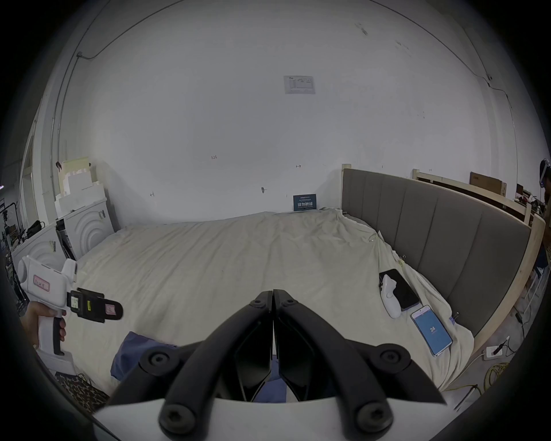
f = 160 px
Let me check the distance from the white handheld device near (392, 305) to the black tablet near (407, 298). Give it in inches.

Somewhere around 2.7 inches.

